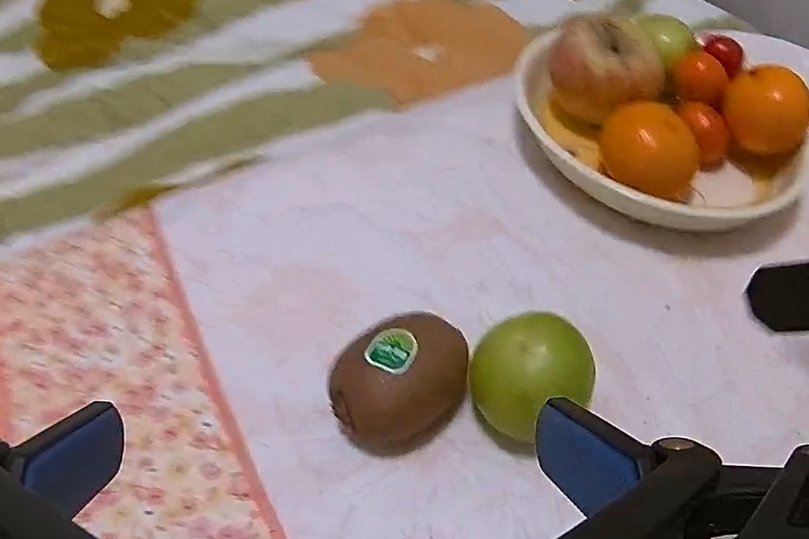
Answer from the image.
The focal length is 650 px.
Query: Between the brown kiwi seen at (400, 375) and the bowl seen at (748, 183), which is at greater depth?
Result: the bowl
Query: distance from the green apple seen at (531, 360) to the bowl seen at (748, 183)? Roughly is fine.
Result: roughly 9 inches
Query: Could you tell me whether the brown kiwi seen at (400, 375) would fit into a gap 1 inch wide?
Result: No
